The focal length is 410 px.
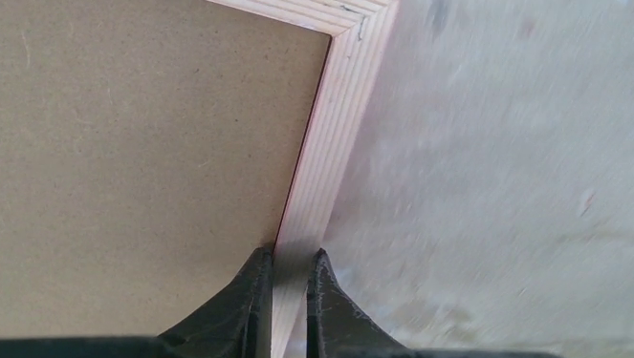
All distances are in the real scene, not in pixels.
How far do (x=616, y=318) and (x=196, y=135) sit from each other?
0.634ft

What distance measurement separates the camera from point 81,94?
13.2 centimetres

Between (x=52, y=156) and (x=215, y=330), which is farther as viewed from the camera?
(x=52, y=156)

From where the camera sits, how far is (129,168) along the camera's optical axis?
14.2 cm

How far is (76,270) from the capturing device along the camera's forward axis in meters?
0.156

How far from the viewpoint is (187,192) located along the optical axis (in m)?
0.148

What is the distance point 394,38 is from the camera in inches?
5.05

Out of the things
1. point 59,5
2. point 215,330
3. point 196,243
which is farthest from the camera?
point 196,243

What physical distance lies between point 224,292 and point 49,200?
88 mm

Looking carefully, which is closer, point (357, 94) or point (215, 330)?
point (215, 330)

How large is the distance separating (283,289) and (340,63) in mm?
92

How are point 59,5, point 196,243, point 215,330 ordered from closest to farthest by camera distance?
point 215,330 < point 59,5 < point 196,243

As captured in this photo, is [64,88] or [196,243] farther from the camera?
[196,243]

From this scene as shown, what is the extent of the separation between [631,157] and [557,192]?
0.027m

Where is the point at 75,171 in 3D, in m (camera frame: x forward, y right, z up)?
(0.141, -0.084, 0.003)

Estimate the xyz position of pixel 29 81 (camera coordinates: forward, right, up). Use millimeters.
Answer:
(129, -91, 31)

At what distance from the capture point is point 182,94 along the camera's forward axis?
0.134m

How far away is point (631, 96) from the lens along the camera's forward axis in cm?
13.6

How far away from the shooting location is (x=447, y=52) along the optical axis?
0.427ft

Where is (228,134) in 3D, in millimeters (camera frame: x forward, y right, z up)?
(141, -30, 15)

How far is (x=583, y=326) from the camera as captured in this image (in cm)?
18.0

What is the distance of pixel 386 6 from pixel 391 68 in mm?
19
